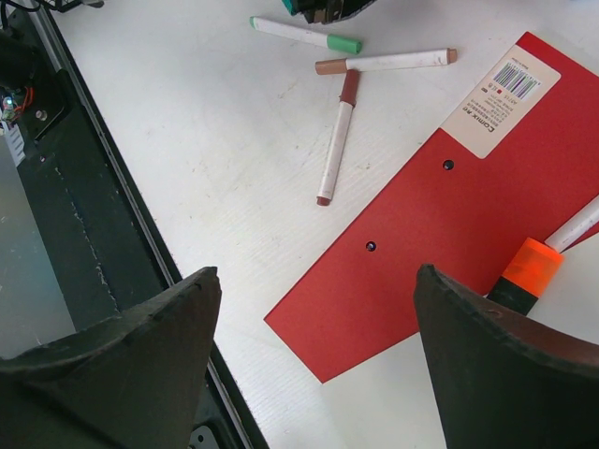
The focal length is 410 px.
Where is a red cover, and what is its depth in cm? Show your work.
Location: (452, 219)
Endpoints: (410, 160), (505, 264)
Span in the image = √((505 − 410)² + (264 − 160)²) = 141 px
True span ≈ 10.4 cm
Distance from the camera = focal length × true span / span in the image = 410 × 10.4 / 141 = 30.2 cm
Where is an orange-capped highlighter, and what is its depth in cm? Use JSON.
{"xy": [535, 264], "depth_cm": 26.8}
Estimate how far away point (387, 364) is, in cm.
31.1
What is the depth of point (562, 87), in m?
0.283
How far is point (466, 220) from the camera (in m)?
0.299
